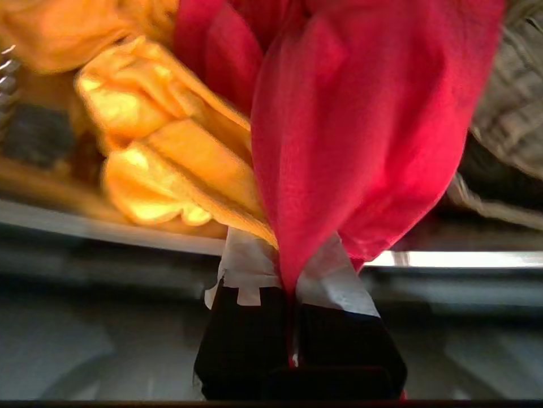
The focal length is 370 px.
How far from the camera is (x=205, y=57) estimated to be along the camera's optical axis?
0.149 meters

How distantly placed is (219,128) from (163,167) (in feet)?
0.088

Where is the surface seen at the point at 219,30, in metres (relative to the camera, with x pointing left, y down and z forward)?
(0.021, -0.070, 0.146)

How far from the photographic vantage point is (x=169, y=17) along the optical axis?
0.592 feet

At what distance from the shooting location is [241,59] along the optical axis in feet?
0.469

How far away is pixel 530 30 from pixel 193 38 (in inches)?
6.00

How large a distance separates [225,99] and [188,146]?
0.081 feet

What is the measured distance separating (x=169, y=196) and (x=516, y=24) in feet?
0.574

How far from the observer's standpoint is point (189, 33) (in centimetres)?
15.6

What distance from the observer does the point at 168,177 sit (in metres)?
0.127

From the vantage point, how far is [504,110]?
0.541ft

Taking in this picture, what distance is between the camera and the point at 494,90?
169mm

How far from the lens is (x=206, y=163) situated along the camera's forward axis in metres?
0.130

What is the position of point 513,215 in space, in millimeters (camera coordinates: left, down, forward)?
(-102, 5, 161)

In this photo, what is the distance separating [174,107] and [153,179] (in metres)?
0.029

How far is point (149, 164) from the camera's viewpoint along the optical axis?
0.127 meters

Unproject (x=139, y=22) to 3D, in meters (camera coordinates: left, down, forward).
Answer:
(0.067, -0.091, 0.180)
